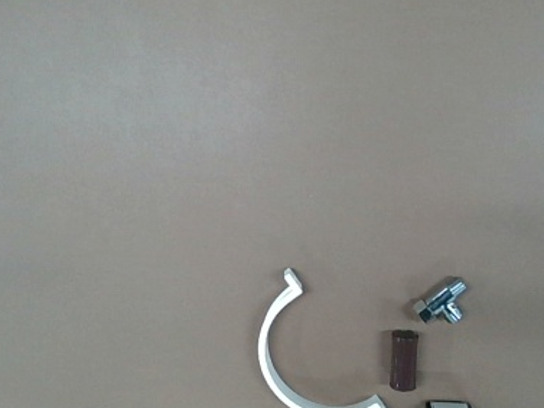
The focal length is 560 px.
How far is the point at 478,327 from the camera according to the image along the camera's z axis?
591 millimetres

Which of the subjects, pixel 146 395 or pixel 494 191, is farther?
pixel 146 395

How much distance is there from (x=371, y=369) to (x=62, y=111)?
1.448 feet

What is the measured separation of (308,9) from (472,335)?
38.9 cm

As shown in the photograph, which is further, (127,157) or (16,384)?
(16,384)

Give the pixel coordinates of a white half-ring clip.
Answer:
(272,379)

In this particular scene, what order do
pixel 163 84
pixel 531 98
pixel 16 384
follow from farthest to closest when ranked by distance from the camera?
pixel 16 384, pixel 163 84, pixel 531 98

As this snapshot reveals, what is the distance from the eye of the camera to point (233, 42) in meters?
0.596

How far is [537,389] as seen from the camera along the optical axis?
0.589 meters

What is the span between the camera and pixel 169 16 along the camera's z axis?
602 mm

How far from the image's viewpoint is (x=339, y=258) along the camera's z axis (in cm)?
60.4

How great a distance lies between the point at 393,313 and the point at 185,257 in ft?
0.779

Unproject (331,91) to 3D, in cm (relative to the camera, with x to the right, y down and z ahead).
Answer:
(6.2, -11.7, 58.8)

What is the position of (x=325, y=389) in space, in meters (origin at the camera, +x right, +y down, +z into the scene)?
(0.061, 0.211, 0.620)

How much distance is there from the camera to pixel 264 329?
1.973 feet

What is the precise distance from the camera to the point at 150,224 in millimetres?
627

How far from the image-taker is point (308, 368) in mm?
620

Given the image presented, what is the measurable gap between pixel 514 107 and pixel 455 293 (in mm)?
203
